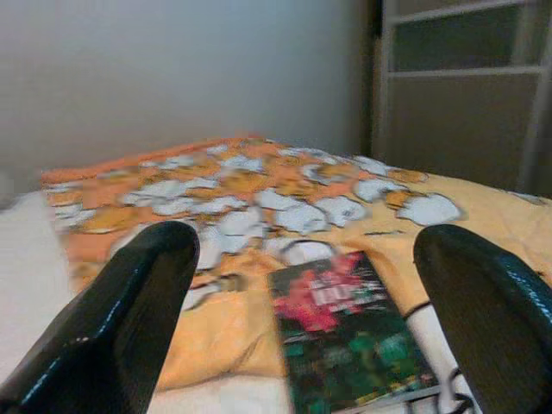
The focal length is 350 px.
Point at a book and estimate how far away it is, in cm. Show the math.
Pixel: (344, 332)
Opposite edges: (282, 348), (401, 315)
Span in pixels = √((401 − 282)² + (348 − 315)²) = 123 px
Actual span ≈ 13.6 cm
Distance = focal length × actual span ÷ span in pixels = 350 × 13.6 ÷ 123 = 38.7 cm
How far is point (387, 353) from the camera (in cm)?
35.3
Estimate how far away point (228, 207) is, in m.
0.776
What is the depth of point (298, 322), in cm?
40.6
